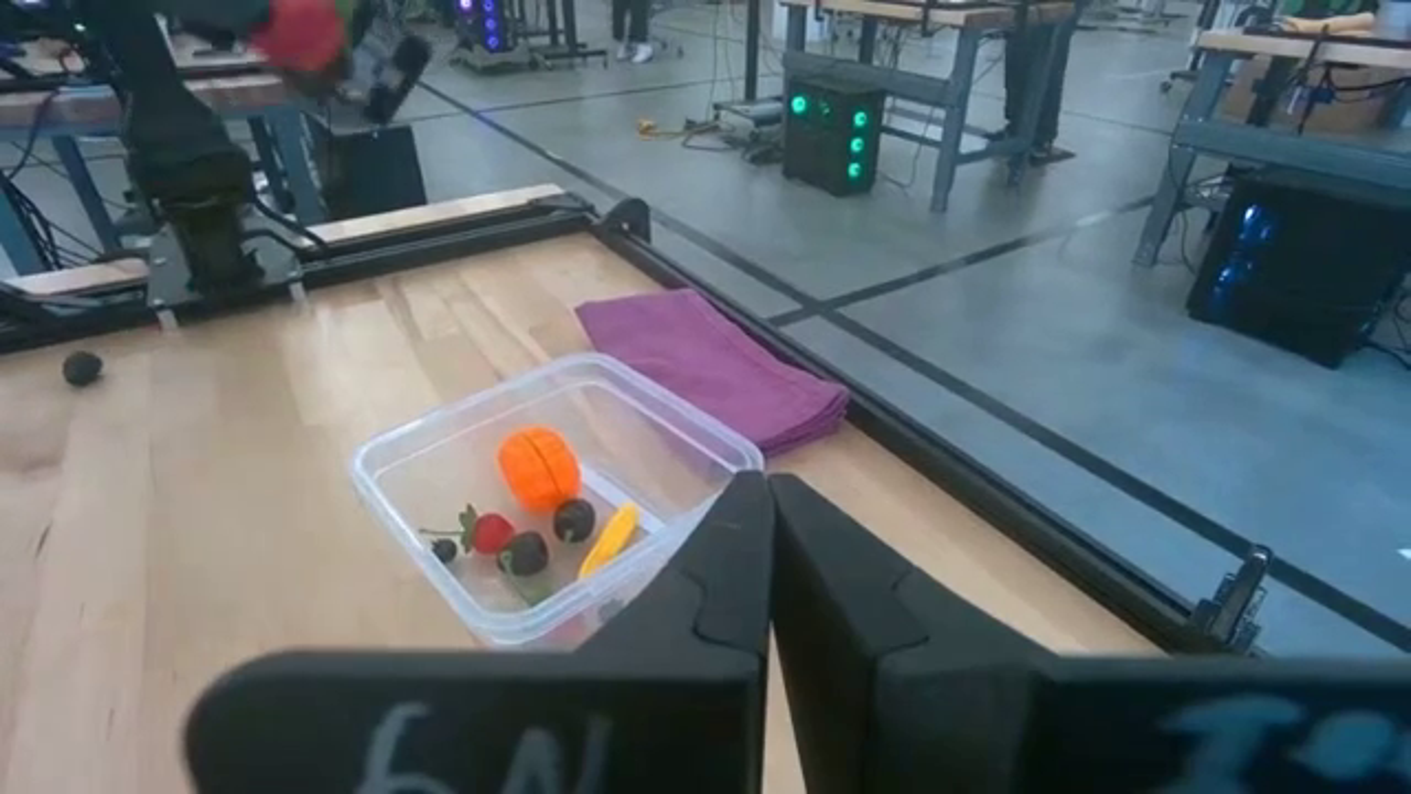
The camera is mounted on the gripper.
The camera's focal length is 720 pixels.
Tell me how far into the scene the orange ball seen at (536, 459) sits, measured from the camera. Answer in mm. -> 413 mm.
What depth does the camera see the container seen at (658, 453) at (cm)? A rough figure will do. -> 45 cm.
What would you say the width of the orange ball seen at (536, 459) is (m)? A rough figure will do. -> 0.04 m.
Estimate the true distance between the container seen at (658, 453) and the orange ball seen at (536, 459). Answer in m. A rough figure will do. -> 0.08 m.
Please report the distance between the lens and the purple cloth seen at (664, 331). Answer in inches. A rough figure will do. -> 24 in.
